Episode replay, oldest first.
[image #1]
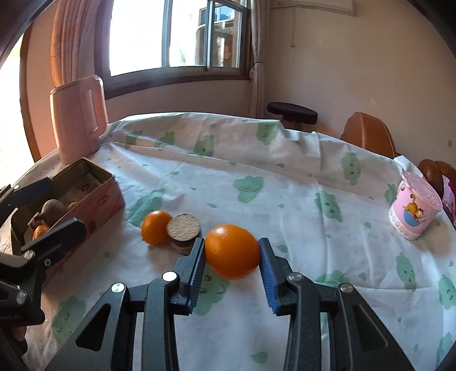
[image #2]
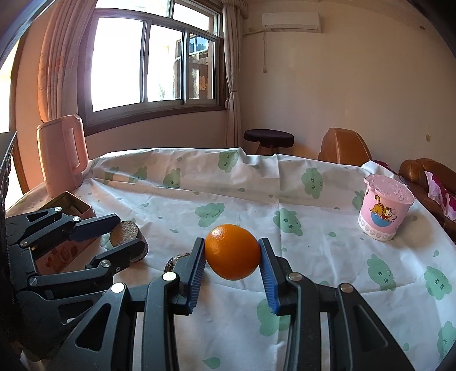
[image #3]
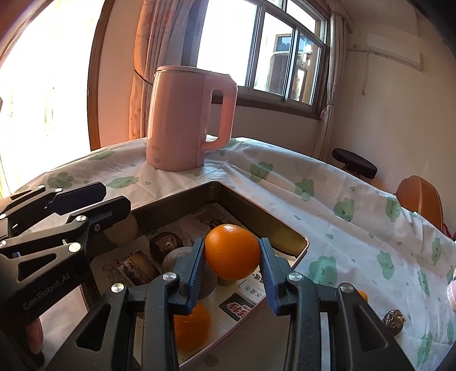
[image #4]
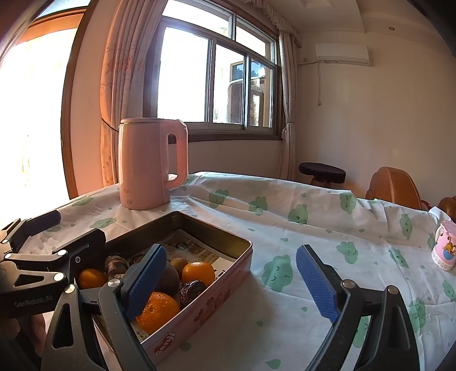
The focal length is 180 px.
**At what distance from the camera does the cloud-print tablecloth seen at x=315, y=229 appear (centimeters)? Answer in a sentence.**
The camera sees the cloud-print tablecloth seen at x=315, y=229 at a depth of 30.9 centimeters.

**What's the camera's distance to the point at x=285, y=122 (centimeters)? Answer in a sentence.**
The distance between the lens and the point at x=285, y=122 is 214.8 centimeters.

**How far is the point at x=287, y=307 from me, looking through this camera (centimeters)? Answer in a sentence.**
Seen from the camera, the point at x=287, y=307 lies at a depth of 15.7 centimeters.

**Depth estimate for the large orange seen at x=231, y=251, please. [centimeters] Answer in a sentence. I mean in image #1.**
Seen from the camera, the large orange seen at x=231, y=251 lies at a depth of 9.8 centimeters.

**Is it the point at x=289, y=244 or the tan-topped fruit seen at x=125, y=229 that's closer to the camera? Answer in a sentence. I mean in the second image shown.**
Of the point at x=289, y=244 and the tan-topped fruit seen at x=125, y=229, the camera is closer to the tan-topped fruit seen at x=125, y=229.

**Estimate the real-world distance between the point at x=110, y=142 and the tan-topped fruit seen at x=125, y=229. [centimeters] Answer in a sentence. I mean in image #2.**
Going straight from the point at x=110, y=142 to the tan-topped fruit seen at x=125, y=229 covers 125.3 centimeters.

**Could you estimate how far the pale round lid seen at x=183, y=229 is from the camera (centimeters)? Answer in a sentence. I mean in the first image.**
The distance from the camera to the pale round lid seen at x=183, y=229 is 16.0 centimeters.

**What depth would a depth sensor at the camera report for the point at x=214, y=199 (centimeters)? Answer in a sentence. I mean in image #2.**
Looking through the camera, the point at x=214, y=199 is about 31.4 centimeters away.

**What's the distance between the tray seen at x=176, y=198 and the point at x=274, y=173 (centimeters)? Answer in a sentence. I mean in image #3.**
The distance from the tray seen at x=176, y=198 to the point at x=274, y=173 is 20.9 centimeters.

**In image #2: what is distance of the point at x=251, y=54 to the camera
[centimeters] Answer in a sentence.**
Relative to the camera, the point at x=251, y=54 sits at a depth of 200.6 centimeters.

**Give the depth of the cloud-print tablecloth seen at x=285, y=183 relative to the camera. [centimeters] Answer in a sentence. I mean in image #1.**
Seen from the camera, the cloud-print tablecloth seen at x=285, y=183 lies at a depth of 27.4 centimeters.

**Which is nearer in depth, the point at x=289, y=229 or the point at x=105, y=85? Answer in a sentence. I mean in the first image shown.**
Between the point at x=289, y=229 and the point at x=105, y=85, the lens is nearest to the point at x=289, y=229.

